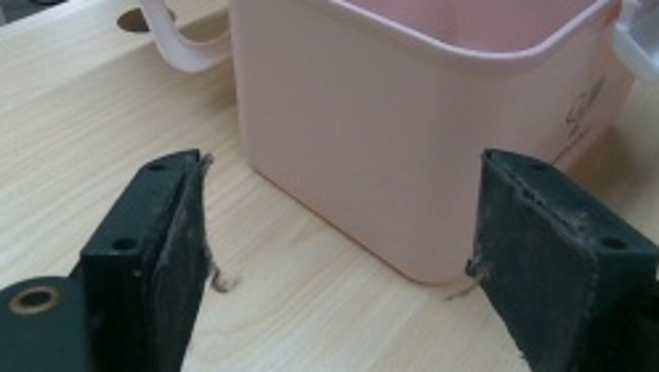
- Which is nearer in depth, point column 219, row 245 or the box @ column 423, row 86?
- the box @ column 423, row 86
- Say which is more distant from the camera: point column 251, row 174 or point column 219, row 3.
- point column 219, row 3
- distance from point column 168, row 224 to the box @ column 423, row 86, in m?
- 0.143 metres
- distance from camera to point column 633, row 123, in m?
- 0.386 metres
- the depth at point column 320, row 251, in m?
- 0.291 metres
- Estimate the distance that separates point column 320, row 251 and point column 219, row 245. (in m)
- 0.051 metres
